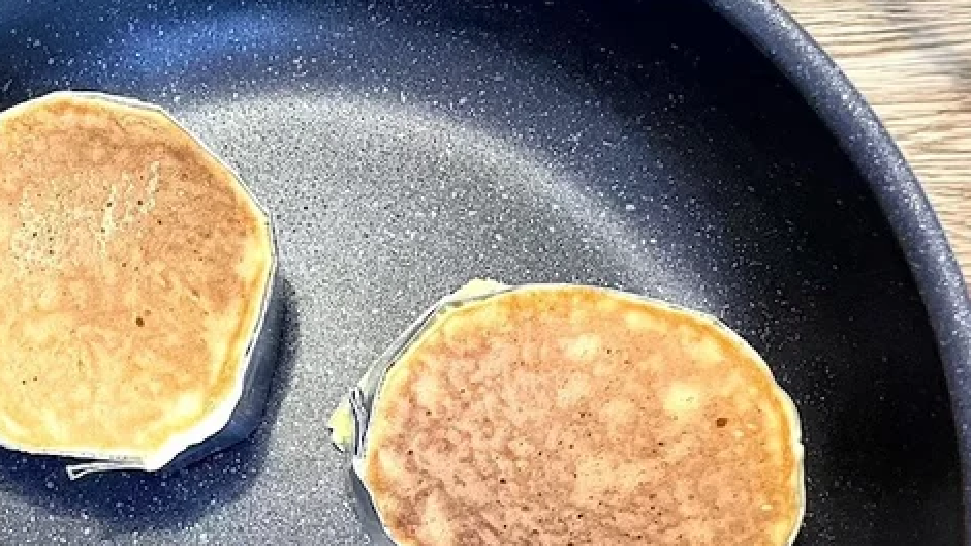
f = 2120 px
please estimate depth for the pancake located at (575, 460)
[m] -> 0.44 m
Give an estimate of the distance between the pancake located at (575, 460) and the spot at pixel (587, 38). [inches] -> 4 in
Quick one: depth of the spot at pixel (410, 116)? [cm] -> 46 cm
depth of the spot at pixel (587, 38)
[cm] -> 44 cm
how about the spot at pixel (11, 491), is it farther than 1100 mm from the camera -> no
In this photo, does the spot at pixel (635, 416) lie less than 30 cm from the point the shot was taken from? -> no
